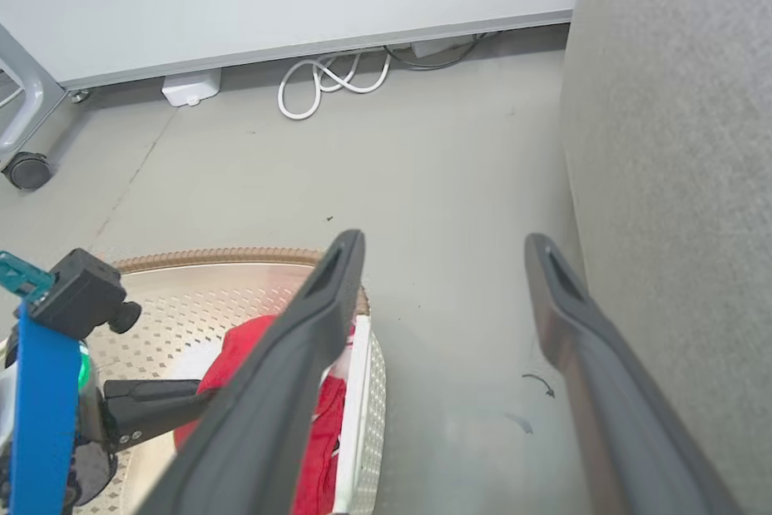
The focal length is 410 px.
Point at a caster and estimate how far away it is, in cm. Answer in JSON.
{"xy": [27, 170], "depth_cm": 63.5}
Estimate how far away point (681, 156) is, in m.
0.17
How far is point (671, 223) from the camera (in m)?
0.17
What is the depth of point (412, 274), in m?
0.48
